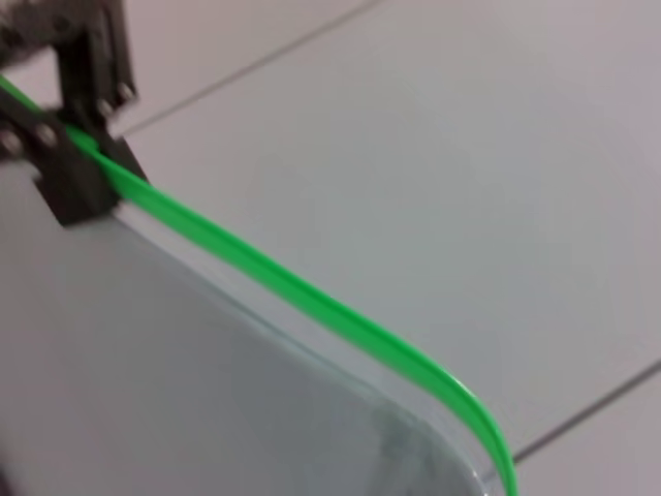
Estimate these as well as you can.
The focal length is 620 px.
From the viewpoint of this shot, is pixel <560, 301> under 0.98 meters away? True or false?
true
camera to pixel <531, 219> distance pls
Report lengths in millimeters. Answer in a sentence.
The range from the camera to pixel <531, 219> is 444 millimeters.
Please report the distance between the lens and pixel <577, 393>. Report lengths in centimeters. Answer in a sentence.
From the lens, pixel <577, 393> is about 39.9 centimeters away.
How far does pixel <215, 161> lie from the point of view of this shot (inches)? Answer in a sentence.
The estimated depth of pixel <215, 161> from the camera is 18.8 inches.
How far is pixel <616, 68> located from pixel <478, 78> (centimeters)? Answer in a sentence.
Measured point to point, pixel <616, 68> and pixel <478, 78> are 10.4 centimeters apart.
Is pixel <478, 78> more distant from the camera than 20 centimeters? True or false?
true
